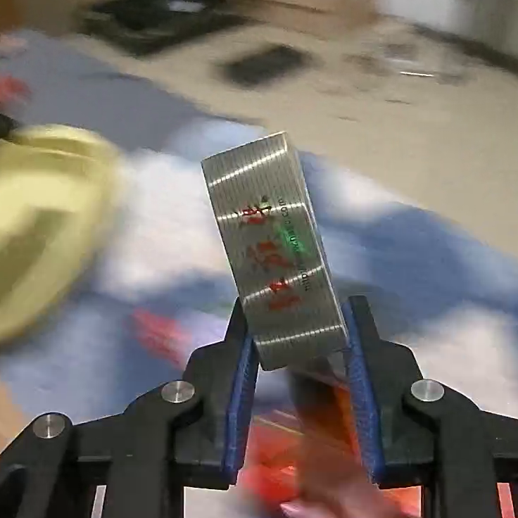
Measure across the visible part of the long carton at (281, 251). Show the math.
Physical size ≈ 2.1 cm
Edge pixels: (230, 266), (320, 240)
Size in the image = √((320 - 230)² + (266 - 240)²) = 94 px
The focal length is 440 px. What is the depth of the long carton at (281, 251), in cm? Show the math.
Depth = focal length · physical size / size in the image = 440 · 2.1 / 94 = 9.8 cm
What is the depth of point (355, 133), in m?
1.483
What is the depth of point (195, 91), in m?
1.625
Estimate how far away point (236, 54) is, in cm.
188.4
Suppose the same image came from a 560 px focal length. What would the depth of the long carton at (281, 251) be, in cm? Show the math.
Depth = focal length · physical size / size in the image = 560 · 2.1 / 94 = 12.5 cm
